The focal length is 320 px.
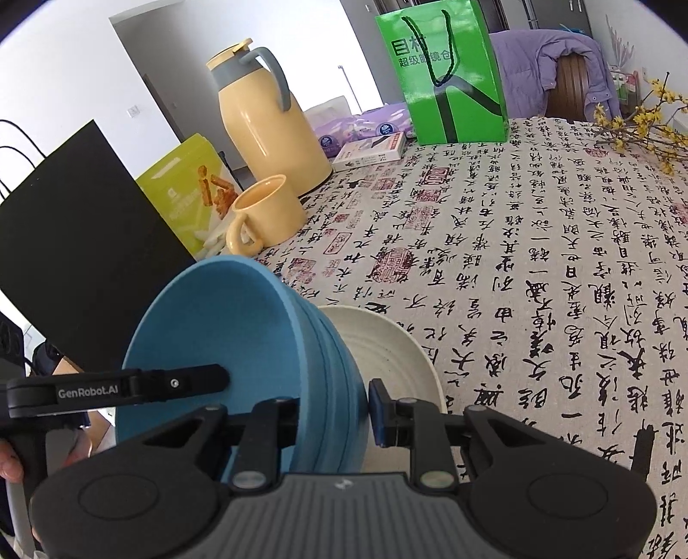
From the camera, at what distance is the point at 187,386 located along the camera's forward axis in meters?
0.16

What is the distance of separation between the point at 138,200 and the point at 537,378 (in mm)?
521

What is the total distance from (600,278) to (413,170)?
0.34 meters

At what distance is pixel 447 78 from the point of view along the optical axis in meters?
0.41

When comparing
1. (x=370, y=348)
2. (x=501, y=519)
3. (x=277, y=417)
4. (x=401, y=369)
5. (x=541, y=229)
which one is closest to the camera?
(x=501, y=519)

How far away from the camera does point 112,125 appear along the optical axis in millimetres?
1672

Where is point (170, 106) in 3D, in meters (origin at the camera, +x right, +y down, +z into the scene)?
(-2.290, -2.677, 3.088)

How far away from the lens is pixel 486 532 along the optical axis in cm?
3.9

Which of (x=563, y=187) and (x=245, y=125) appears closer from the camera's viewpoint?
(x=563, y=187)

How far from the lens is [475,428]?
76 millimetres

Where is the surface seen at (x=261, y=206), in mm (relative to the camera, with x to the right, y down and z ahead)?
(-115, -144, 417)

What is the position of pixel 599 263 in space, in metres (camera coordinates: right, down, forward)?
(0.242, -0.045, 0.231)

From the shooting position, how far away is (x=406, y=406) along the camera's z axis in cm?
9.7

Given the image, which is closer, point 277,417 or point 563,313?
point 277,417

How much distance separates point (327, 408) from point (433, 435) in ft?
0.12

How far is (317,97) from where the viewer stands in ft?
8.17

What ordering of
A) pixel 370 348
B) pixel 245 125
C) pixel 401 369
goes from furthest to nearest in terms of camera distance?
1. pixel 245 125
2. pixel 370 348
3. pixel 401 369

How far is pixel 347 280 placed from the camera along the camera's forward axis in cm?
35.0

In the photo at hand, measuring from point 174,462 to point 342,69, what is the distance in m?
2.98

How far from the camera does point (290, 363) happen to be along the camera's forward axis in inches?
6.83

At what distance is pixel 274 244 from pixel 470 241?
0.922 feet

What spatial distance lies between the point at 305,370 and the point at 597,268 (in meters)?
0.29

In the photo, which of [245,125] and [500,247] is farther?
[245,125]
